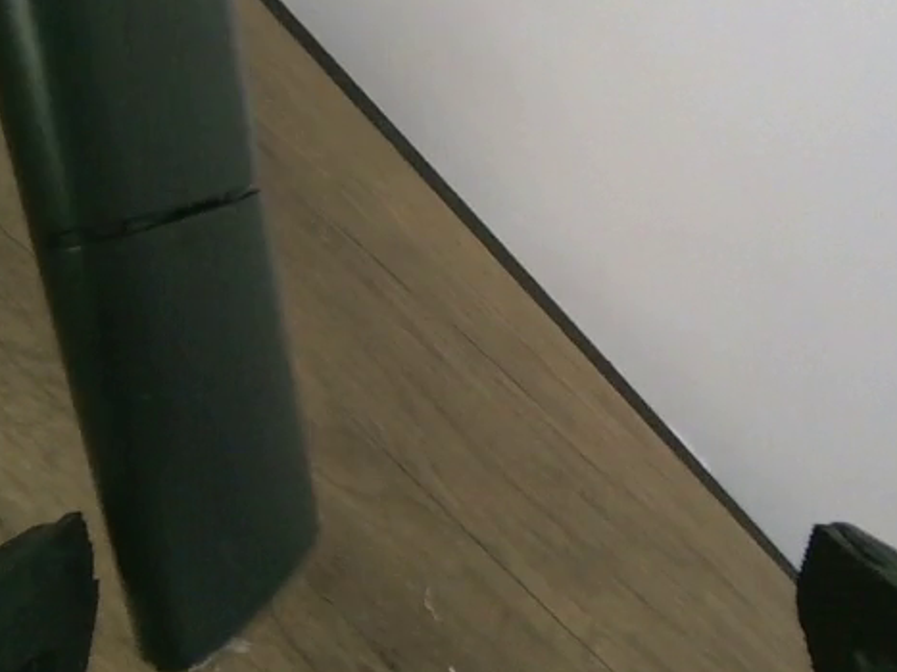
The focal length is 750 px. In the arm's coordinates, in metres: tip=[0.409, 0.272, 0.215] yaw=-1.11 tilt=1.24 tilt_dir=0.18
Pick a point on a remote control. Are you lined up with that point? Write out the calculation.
Remote control: at (158, 223)
Where the gripper would land if it went straight down: below the image
Gap right in the image ≈ -0.050 m
Gap up in the image ≈ 0.030 m
Image right, in the arm's axes = (cos(yaw), sin(yaw)) = (cos(-1.11), sin(-1.11)) = (0.445, -0.896)
Image up, in the arm's axes = (-sin(yaw), cos(yaw)) = (0.896, 0.445)
Move = gap right × image right + gap up × image up = -0.050 × (0.445, -0.896) + 0.030 × (0.896, 0.445) = (0.005, 0.058) m
Goal = tip + move = (0.409, 0.272) + (0.005, 0.058) = (0.414, 0.330) m
Distance to move = √(0.005² + 0.058²) = 0.058 m
Lined up (within 0.02 m)? 0.058 ≥ 0.02, so no
